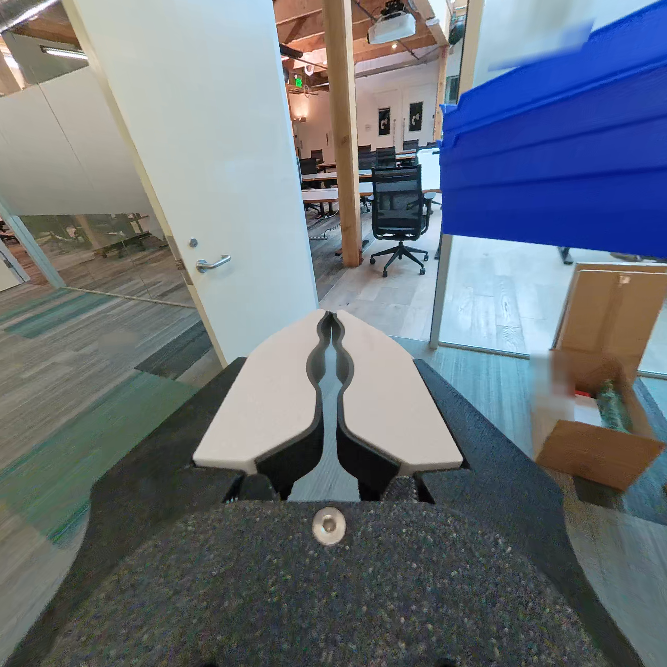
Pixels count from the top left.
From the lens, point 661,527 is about 102.1 centimeters away.
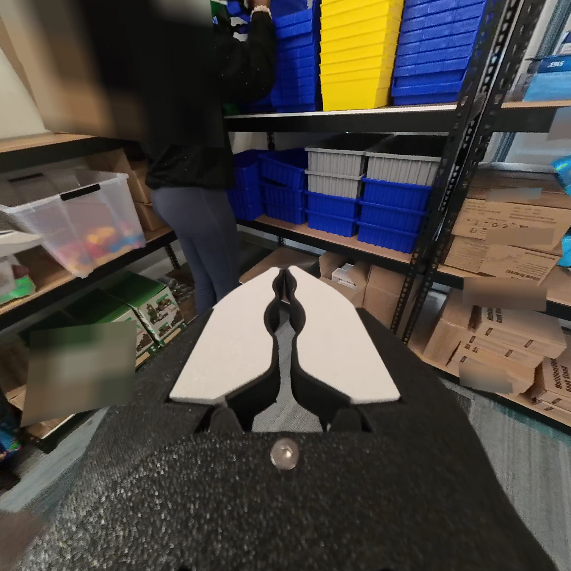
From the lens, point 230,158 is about 87.2 centimeters away.
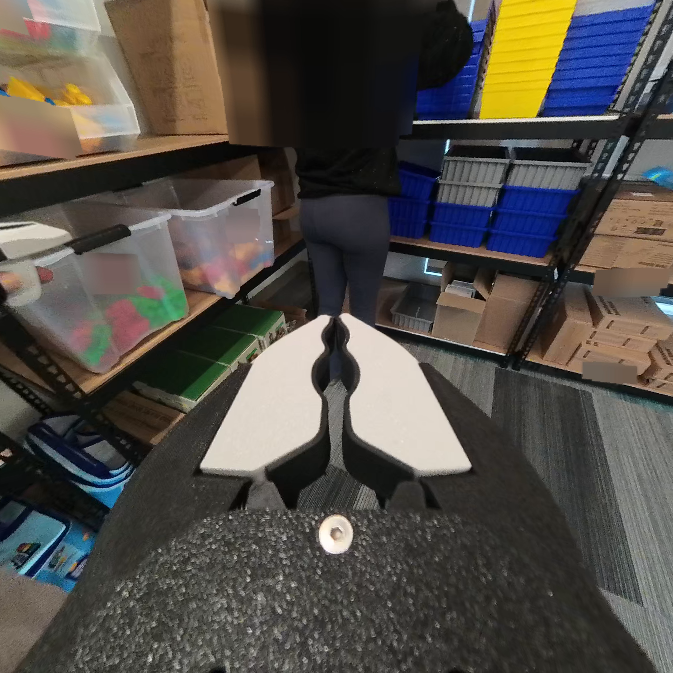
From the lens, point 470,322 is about 155.8 centimeters away.
